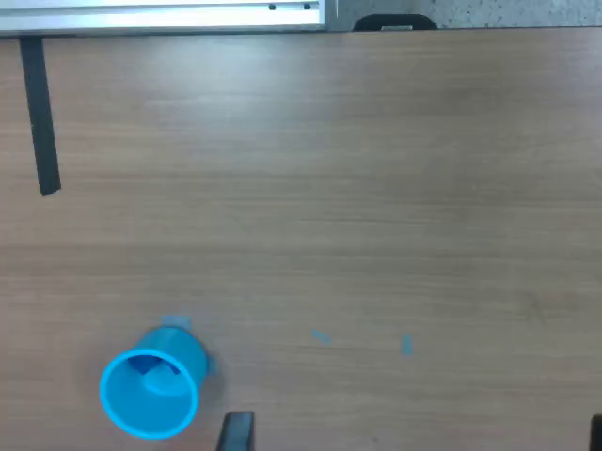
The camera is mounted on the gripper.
From where the picture was taken, the spot at (46, 163) is about 59.8 cm away.
In camera coordinates, the blue bin near (150, 391) has a depth of 64.6 cm.
The estimated depth of the spot at (118, 202) from the camera is 60.2 cm.
Comparing the spot at (71, 404) and the spot at (206, 44), the more distant object is the spot at (71, 404).
Relative to the camera, the black strip near (40, 117) sits at a depth of 58.7 cm.
The z-distance from the camera to the spot at (506, 186) is 56.6 cm.
